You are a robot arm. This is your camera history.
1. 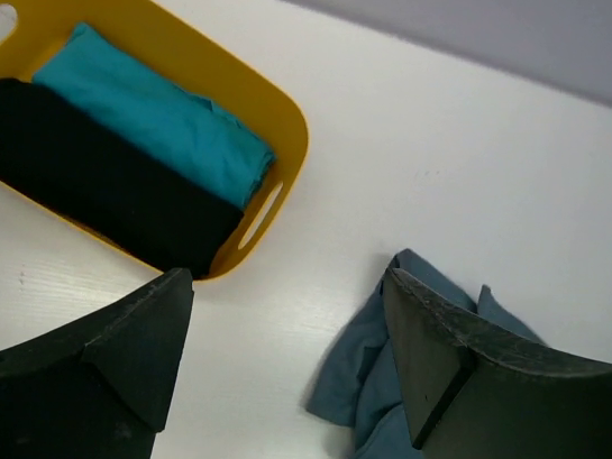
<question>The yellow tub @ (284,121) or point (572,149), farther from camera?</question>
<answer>point (572,149)</answer>
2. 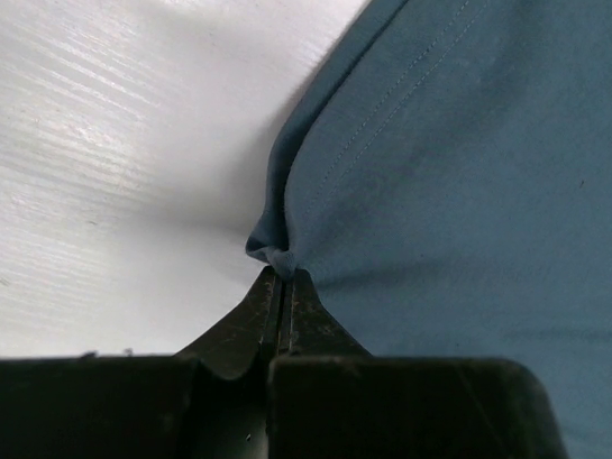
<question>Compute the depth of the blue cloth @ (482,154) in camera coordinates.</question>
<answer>about 168 mm</answer>
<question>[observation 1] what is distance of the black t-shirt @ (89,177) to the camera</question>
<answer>about 405 mm</answer>
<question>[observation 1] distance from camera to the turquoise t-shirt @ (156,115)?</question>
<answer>about 444 mm</answer>
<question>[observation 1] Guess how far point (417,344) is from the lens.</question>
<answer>about 105 mm</answer>
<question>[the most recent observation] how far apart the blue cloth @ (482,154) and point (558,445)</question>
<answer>about 153 mm</answer>
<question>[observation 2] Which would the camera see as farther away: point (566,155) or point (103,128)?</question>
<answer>point (566,155)</answer>
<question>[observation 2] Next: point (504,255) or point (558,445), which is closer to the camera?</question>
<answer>point (558,445)</answer>
